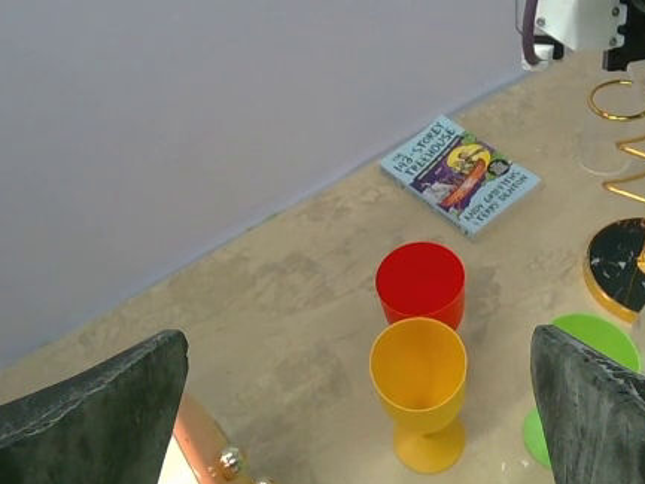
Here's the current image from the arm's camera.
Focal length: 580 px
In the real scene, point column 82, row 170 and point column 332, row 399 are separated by 38.0 cm, point to point.
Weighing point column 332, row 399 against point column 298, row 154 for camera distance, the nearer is point column 332, row 399.
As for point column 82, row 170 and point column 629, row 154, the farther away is point column 629, row 154.
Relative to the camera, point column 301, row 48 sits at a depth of 73.3 cm.
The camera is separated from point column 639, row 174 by 76.2 cm.
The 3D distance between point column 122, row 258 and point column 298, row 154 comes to 27.0 cm.
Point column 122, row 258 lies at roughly 77.7 cm from the camera.
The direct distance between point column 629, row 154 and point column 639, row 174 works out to 4.5 cm.
